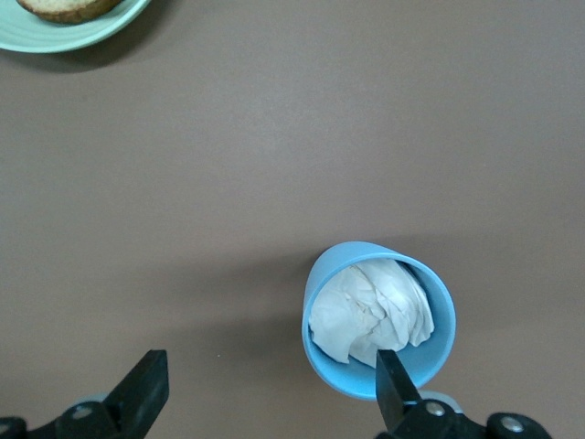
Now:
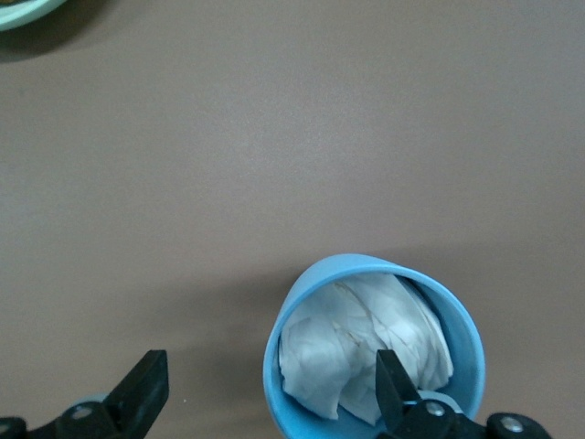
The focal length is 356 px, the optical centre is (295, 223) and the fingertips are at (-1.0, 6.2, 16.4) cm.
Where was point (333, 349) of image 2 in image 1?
[345, 314]
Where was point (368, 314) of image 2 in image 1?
[373, 288]
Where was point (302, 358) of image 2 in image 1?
[323, 320]
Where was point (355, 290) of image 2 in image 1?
[363, 270]
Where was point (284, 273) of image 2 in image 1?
[302, 255]
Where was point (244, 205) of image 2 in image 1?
[270, 198]
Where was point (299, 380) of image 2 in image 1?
[321, 335]
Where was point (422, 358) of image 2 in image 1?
[412, 321]
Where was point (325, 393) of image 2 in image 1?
[340, 345]
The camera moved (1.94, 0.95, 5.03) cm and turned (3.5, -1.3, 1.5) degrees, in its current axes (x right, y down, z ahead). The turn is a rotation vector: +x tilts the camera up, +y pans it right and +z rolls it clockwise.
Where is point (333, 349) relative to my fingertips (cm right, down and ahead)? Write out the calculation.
In image 1: (345, 314)
Lens distortion: small
With the camera's turn undone = (345, 314) rotated by (-3.5, 1.3, -1.5) degrees = (357, 336)
Disparity in x = 357 - 333 = 24 px
Pixels from centre = 357 - 295 = 62 px
Depth = (focal length · move right - pixels from centre · move ahead) / disparity = (356 · 1.94 - 62 · 5.03) / 24 = (690.64 - 311.86) / 24 = 378.78 / 24 = 15.8 cm
Right of the camera = (x - centre x) · depth / focal length = (333 - 295) · 15.8 / 356 = 1.7 cm
Down from the camera = (y - centre y) · depth / focal length = (349 - 223) · 15.8 / 356 = 5.6 cm
Offset = (right, down, depth) - fingertips = (1.7, 5.6, 15.8) - (-1.0, 6.2, 16.4) = (2.7, -0.6, -0.6) cm
Is that point where the fingertips would close? maybe
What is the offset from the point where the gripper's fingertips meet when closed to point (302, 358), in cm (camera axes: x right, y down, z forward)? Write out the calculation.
In image 1: (323, 320)
Lens distortion: small
With the camera's turn undone = (323, 320) rotated by (-3.5, 1.3, -1.5) degrees = (335, 343)
Disparity in x = 335 - 302 = 33 px
Pixels from centre = 335 - 295 = 40 px
Depth = (focal length · move right - pixels from centre · move ahead) / disparity = (356 · 1.94 - 40 · 5.03) / 33 = (690.64 - 201.2) / 33 = 489.44 / 33 = 14.8 cm
Right of the camera = (x - centre x) · depth / focal length = (302 - 295) · 14.8 / 356 = 0.3 cm
Down from the camera = (y - centre y) · depth / focal length = (358 - 223) · 14.8 / 356 = 5.6 cm
Offset = (right, down, depth) - fingertips = (0.3, 5.6, 14.8) - (-1.0, 6.2, 16.4) = (1.3, -0.6, -1.6) cm
Is that point where the fingertips would close? yes
